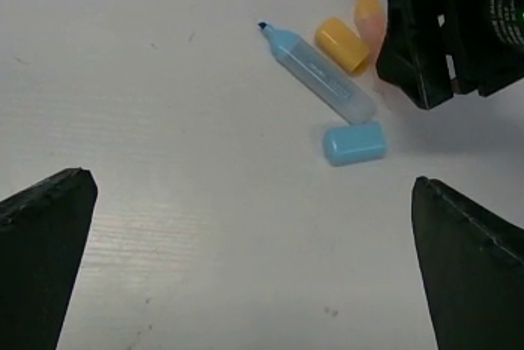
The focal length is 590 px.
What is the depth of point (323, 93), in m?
0.420
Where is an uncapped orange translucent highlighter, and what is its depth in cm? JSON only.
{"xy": [370, 14], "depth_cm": 44.1}
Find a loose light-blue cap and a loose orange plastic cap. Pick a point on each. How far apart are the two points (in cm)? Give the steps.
Loose light-blue cap: pixel (355, 143), depth: about 40.3 cm
Loose orange plastic cap: pixel (343, 44), depth: about 42.4 cm
Difference across the image: about 7.1 cm
Depth difference = 42.4 - 40.3 = 2.1 cm
Straight-line distance = sqrt(difference across the image^2 + depth difference^2) = sqrt(7.1^2 + 2.1^2) = 7.4 cm
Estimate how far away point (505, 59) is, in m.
0.318
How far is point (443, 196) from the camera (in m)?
0.125
